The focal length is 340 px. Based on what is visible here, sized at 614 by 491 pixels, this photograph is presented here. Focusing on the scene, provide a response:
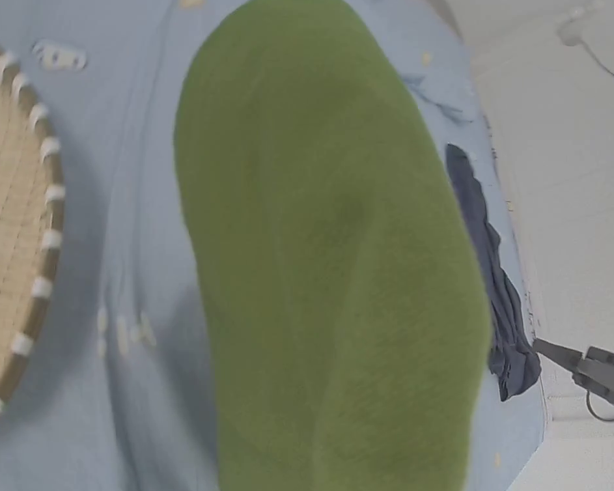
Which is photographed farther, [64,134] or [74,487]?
[64,134]

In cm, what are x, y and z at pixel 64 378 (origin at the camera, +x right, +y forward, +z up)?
(-16.5, 19.1, -7.9)

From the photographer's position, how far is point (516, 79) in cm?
107.2

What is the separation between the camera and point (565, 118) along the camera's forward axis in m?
0.917

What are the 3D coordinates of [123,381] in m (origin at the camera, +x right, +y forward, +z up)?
(-0.133, 0.214, -0.090)

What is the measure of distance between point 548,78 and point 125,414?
56.19 inches

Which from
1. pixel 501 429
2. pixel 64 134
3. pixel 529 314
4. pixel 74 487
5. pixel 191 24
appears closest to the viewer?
pixel 74 487

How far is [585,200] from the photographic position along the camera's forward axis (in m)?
0.836

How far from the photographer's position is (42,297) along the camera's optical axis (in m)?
0.145

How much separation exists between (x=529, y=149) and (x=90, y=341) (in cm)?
126.7

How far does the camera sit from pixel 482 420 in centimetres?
51.4

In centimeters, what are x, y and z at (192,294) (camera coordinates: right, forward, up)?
(-9.5, 27.4, -3.7)

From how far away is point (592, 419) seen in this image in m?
0.684

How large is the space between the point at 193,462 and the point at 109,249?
0.565ft

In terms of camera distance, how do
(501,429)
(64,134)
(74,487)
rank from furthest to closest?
1. (501,429)
2. (64,134)
3. (74,487)

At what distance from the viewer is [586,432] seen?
0.684 m

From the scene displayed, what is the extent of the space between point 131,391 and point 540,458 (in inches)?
45.78

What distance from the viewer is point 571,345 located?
2.589 feet

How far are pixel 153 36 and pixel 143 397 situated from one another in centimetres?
34.7

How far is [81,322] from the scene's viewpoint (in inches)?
8.28

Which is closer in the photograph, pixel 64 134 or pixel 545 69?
pixel 64 134

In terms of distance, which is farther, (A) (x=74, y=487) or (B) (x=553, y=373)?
(B) (x=553, y=373)

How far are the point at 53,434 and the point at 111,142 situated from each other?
0.223 m
